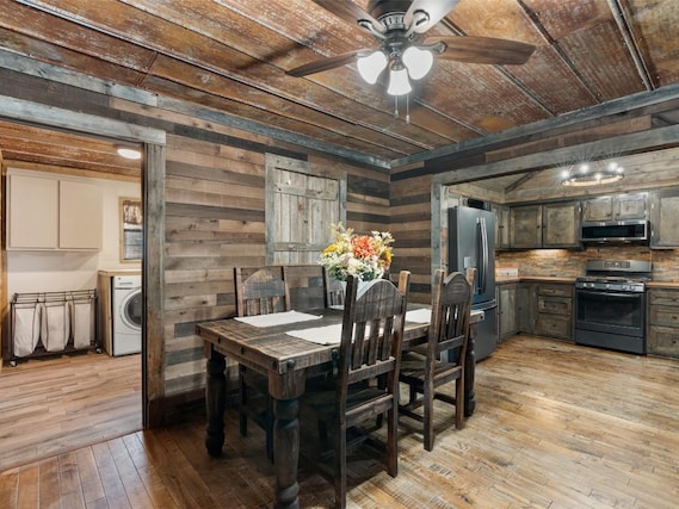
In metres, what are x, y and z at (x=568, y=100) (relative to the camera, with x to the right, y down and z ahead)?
(1.78, -1.19, 2.74)

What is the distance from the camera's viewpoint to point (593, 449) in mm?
2354

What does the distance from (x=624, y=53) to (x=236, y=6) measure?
2.20m

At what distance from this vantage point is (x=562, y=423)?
8.97 feet

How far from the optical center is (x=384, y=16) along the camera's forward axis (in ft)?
4.97

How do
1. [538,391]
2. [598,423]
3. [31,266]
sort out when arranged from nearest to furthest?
[598,423] < [538,391] < [31,266]

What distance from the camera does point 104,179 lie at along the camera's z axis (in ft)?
17.2

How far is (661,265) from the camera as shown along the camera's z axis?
15.8ft

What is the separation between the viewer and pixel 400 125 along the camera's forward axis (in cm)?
337

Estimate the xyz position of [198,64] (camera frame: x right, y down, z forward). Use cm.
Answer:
(-89, -120, 234)

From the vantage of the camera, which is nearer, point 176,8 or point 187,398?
point 176,8

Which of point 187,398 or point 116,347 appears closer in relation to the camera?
point 187,398

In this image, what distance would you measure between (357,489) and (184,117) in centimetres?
290

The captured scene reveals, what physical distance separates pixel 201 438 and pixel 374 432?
1241 mm

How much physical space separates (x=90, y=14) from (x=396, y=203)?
11.0ft

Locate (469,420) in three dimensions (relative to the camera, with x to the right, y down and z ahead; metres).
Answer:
(1.03, 1.30, 2.81)

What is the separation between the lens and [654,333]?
14.5ft

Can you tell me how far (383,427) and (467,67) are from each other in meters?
2.60

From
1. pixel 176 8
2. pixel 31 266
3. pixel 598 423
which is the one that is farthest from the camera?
pixel 31 266

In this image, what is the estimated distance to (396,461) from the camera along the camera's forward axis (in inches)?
84.3

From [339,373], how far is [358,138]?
262 centimetres

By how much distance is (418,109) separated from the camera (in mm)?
2942

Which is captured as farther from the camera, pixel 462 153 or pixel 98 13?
pixel 462 153
